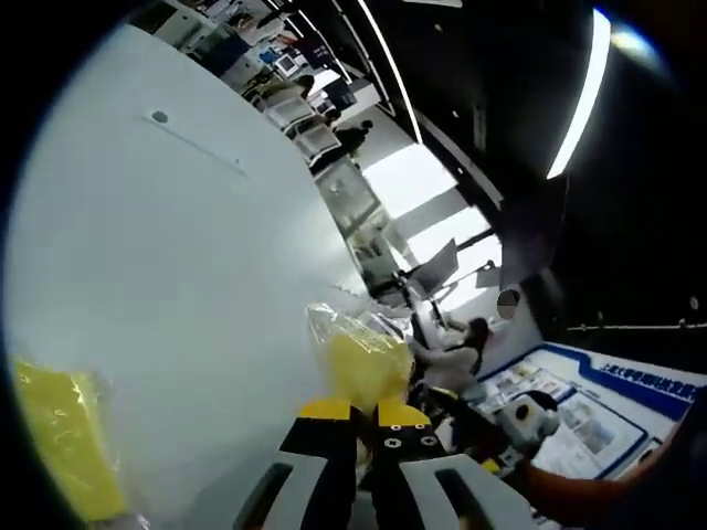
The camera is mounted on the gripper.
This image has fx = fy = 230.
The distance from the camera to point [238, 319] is twenty-four centimetres.
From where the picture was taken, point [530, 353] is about two hundred ninety-five centimetres away.
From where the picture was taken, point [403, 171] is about four hundred sixty-one centimetres away.
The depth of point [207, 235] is twenty-four centimetres.
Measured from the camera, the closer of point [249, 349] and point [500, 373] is point [249, 349].
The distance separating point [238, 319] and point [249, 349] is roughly four centimetres.
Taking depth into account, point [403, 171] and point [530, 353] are four hundred thirty-four centimetres apart.
